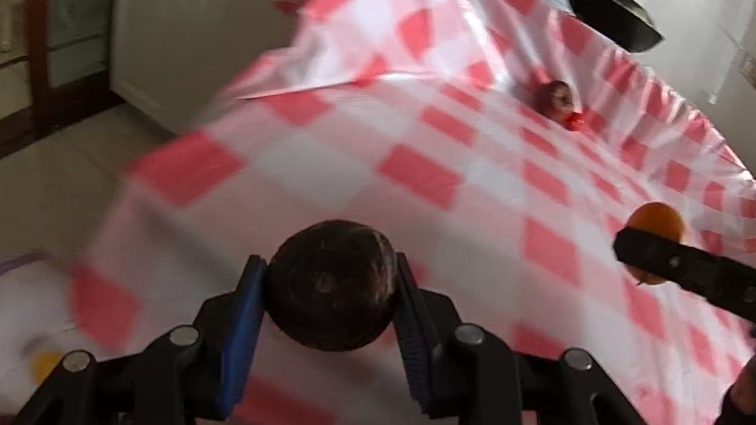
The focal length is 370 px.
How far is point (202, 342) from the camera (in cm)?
7.5
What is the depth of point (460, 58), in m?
0.466
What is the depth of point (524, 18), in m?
0.529
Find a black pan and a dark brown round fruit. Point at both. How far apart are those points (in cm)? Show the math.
Black pan: at (604, 5), depth ~ 59.9 cm
Dark brown round fruit: at (331, 279), depth ~ 9.9 cm
Offset in the image plane ~ 73.3 cm
Depth offset = 59.9 - 9.9 = 50.0 cm
Total distance = sqrt(offset in the image plane**2 + depth offset**2) = sqrt(73.3**2 + 50.0**2) = 88.7 cm
